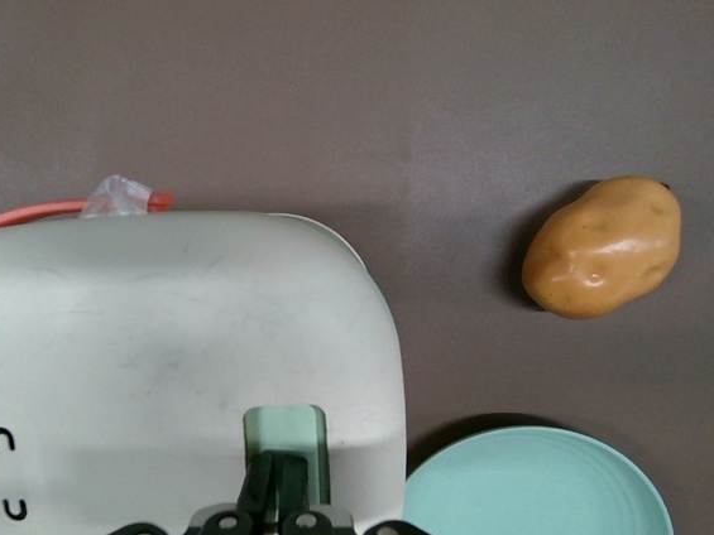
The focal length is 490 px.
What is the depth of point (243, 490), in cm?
12.9
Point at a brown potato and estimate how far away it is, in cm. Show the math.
Pixel: (608, 246)
Endpoints: (573, 203), (637, 297)
Size in pixels = sqrt((637 - 573)**2 + (297 - 203)**2) = 114 px
Actual size ~ 6.3 cm
Distance = focal length * actual size / size in pixels = 490 * 6.3 / 114 = 27.1 cm
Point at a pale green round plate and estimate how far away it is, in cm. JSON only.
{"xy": [541, 504], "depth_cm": 34.0}
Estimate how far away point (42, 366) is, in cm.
15.2
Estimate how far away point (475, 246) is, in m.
0.318
